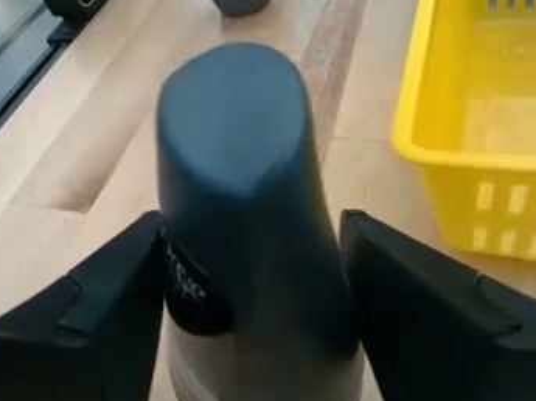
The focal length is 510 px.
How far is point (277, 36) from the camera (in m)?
0.247
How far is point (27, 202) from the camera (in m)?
0.213
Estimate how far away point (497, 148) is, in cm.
17.1
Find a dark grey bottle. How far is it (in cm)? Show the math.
Pixel: (264, 328)
Endpoints: (164, 240), (333, 230)
Apparent span = √((333 − 164)² + (240 − 230)²) = 169 px
Physical span ≈ 2.6 cm
Depth = focal length × physical span / apparent span = 510 × 2.6 / 169 = 7.8 cm
